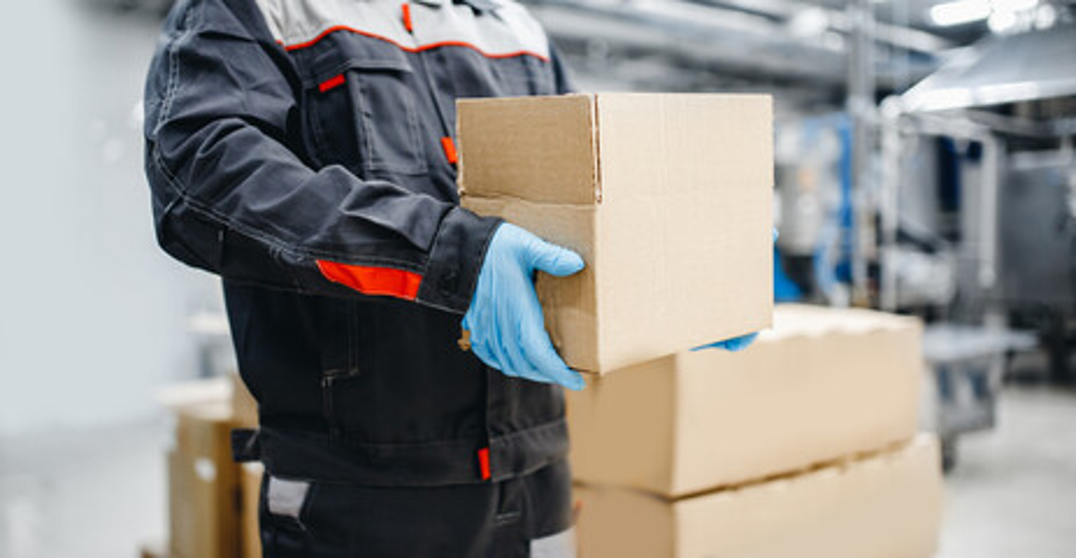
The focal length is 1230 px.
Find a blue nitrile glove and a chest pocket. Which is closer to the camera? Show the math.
Blue nitrile glove: at (519, 308), depth ~ 127.6 cm
Chest pocket: at (366, 112), depth ~ 145.3 cm
Compare the depths: 127.6 < 145.3
Answer: blue nitrile glove
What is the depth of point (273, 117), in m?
1.379
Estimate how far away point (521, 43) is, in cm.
166.2
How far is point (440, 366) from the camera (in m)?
1.475
